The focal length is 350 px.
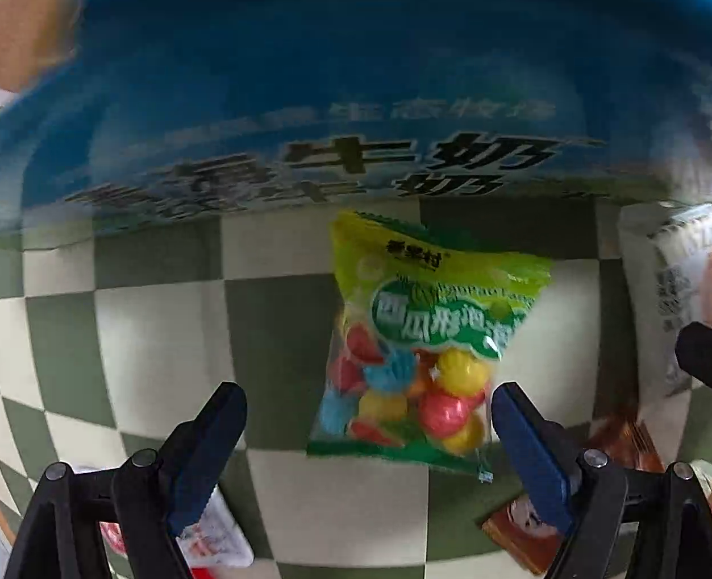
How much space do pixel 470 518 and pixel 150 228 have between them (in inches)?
7.52

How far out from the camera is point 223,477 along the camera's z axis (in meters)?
0.14

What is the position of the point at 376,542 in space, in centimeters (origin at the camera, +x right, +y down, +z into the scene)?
(0.9, 11.8, 13.2)

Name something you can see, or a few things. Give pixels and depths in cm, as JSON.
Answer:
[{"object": "white sachet", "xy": [211, 534], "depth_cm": 13.6}, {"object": "checkered table", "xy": [149, 335], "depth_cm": 13.3}]

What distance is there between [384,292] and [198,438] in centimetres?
7.3

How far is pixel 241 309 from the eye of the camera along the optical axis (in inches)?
5.10

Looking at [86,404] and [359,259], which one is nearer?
[359,259]

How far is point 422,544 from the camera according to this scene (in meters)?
0.13

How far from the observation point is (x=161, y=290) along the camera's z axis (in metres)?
0.13

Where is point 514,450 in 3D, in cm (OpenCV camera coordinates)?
(4.7, 4.9, 8.9)

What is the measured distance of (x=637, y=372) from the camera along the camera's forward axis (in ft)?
0.40

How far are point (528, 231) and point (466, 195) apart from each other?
0.03 m

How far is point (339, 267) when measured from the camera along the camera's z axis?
0.12m

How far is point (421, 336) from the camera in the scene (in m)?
0.11

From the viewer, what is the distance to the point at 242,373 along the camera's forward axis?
5.15 inches

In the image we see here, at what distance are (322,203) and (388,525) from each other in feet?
0.46
